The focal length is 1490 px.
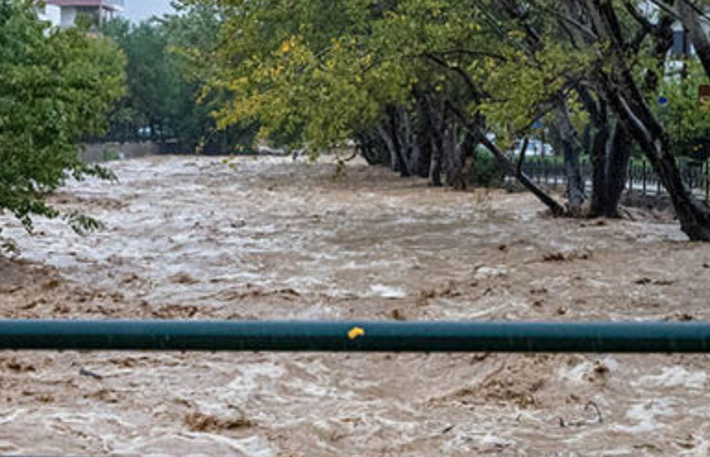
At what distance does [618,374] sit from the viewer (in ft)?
45.1

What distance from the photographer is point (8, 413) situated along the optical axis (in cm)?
1179

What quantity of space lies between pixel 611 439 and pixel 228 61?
81.6ft

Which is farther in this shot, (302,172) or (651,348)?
(302,172)

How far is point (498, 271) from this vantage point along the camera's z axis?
22.2 metres

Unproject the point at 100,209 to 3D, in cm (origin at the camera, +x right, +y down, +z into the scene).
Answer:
(-670, -49, 3896)

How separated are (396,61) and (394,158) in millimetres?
29434

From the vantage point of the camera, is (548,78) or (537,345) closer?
(537,345)

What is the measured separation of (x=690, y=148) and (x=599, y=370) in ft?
156

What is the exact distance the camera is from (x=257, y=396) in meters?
12.9

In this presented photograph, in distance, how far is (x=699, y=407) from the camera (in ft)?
41.4

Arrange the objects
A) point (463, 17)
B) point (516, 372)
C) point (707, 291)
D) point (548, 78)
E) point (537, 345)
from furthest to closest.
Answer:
point (463, 17), point (548, 78), point (707, 291), point (516, 372), point (537, 345)

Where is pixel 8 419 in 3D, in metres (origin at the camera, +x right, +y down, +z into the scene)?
(-2.72, 1.49, 11.56)

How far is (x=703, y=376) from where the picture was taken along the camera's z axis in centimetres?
1354

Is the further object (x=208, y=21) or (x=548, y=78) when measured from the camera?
(x=208, y=21)

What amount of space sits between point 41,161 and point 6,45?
1.66 m

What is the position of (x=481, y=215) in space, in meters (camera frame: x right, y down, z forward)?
(2.86, -0.29, 33.81)

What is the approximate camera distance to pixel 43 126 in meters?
20.4

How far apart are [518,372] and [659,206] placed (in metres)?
25.7

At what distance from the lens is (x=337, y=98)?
89.2ft

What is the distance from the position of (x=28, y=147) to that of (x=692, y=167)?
2542 cm

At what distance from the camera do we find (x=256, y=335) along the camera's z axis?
2.70 m

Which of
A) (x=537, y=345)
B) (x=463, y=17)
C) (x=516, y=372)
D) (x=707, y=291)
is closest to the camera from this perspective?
(x=537, y=345)
